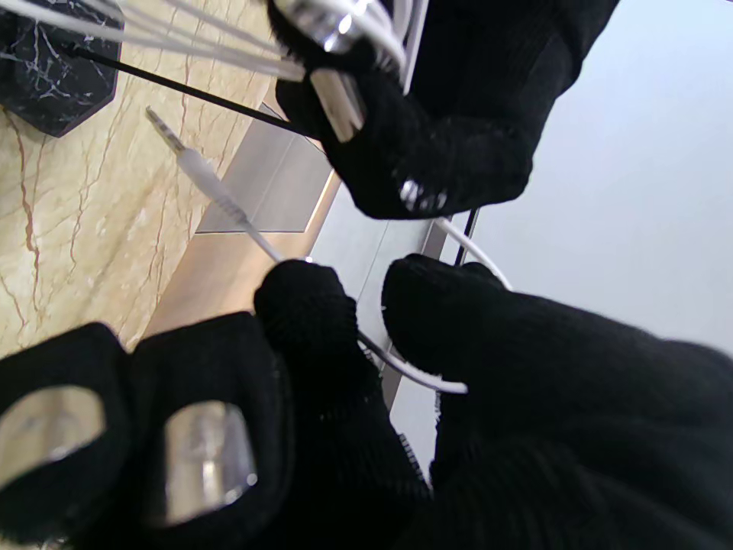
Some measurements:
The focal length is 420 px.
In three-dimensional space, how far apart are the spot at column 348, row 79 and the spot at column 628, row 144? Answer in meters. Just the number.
0.818

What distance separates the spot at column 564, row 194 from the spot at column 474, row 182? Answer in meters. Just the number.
0.677

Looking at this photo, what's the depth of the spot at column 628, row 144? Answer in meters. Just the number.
0.726

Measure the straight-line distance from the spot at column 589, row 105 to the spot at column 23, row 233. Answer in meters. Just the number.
0.823

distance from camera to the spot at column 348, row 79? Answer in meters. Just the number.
0.075

